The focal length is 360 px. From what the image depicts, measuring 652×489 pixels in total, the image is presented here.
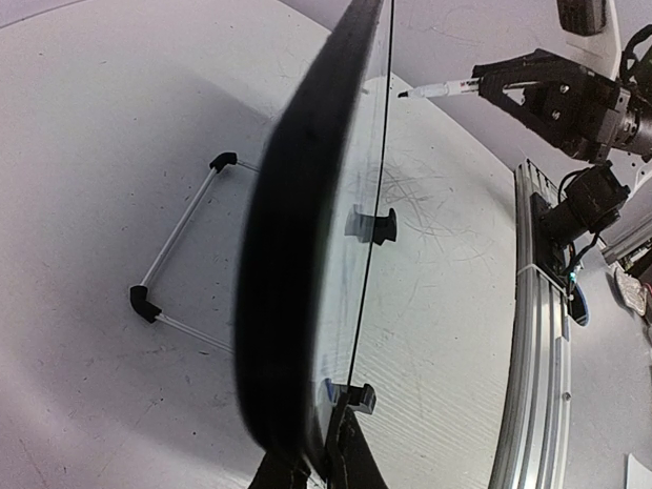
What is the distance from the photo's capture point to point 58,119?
239 mm

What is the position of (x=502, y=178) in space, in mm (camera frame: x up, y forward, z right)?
(116, 578, 314)

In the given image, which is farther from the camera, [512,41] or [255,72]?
[512,41]

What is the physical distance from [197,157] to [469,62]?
1.749 feet

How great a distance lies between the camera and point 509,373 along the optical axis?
32.6cm

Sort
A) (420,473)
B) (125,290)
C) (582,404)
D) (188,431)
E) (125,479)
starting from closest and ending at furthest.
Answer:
(125,479) → (188,431) → (125,290) → (420,473) → (582,404)

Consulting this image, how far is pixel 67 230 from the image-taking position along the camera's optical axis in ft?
0.661

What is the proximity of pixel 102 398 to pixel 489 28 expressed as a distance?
716mm

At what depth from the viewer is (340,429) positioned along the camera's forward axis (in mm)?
79

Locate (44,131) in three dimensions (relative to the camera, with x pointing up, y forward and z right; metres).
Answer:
(0.094, 0.227, -0.237)

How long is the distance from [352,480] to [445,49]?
681 mm

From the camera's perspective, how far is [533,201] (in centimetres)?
54.0

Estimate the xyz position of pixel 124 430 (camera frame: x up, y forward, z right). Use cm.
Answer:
(-10.5, 16.0, -11.2)

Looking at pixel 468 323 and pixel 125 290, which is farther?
pixel 468 323

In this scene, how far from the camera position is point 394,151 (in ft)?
1.451

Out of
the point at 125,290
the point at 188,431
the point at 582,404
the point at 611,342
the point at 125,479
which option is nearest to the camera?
the point at 125,479

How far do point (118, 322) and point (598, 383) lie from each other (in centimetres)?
59.2

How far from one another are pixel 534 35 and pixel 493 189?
298mm

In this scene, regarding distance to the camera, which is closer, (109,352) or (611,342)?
(109,352)

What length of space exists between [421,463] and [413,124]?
0.455 meters

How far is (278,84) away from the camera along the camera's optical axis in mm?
407

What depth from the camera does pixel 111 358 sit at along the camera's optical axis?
0.178 meters

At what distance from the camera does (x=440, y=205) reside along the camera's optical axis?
0.422 meters
